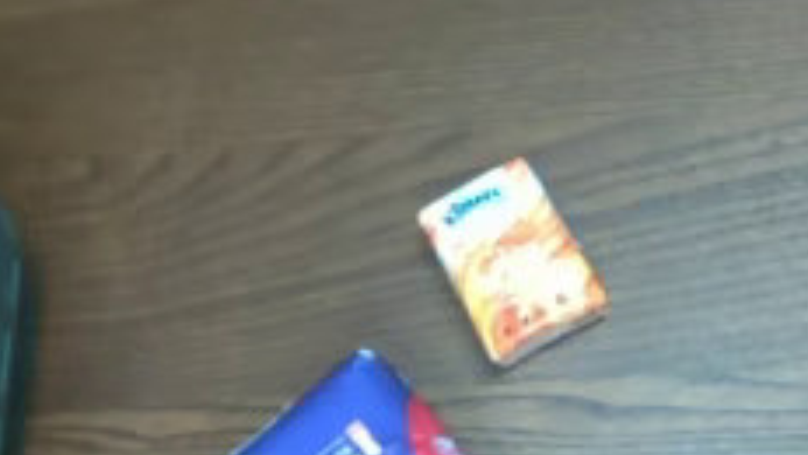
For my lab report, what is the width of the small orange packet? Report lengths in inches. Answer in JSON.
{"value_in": 2.1}
